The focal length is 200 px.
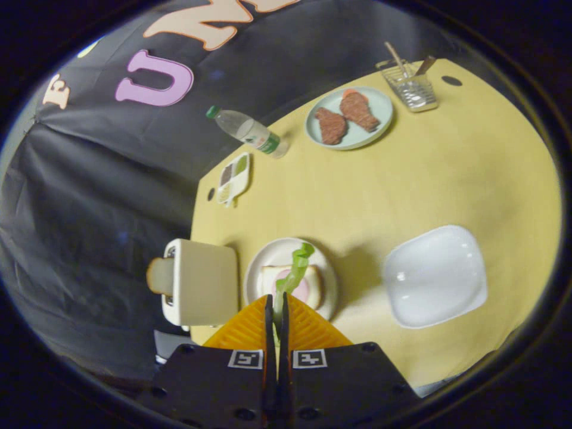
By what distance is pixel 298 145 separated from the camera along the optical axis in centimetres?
46.8

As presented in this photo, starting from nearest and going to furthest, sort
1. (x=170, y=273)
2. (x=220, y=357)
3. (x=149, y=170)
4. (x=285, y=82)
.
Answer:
(x=220, y=357), (x=170, y=273), (x=285, y=82), (x=149, y=170)

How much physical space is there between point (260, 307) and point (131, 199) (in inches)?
36.52

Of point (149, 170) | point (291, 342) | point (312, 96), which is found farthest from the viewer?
point (149, 170)

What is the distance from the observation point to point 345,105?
0.363m

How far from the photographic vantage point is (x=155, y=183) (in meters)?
0.782

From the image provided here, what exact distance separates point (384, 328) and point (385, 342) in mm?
28

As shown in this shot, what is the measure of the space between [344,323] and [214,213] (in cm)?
54.4

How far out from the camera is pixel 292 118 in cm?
53.2

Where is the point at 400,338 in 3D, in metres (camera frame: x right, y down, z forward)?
(0.162, 0.193, 0.181)

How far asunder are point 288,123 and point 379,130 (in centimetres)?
32.8

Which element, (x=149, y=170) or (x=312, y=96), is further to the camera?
(x=149, y=170)

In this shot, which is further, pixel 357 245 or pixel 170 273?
pixel 170 273

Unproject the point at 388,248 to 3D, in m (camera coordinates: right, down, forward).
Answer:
(0.148, 0.054, 0.252)

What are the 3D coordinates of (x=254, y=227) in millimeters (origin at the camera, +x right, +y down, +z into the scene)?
(-75, 37, 464)

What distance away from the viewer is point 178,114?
1.819ft

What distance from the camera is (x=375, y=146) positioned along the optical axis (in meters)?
0.324

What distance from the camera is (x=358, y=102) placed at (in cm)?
34.2

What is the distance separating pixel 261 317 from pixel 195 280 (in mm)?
315

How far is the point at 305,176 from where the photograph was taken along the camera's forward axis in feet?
1.354

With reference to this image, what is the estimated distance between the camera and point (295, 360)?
58 millimetres

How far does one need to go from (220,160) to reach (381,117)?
0.723 meters

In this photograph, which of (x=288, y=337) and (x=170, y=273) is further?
(x=170, y=273)
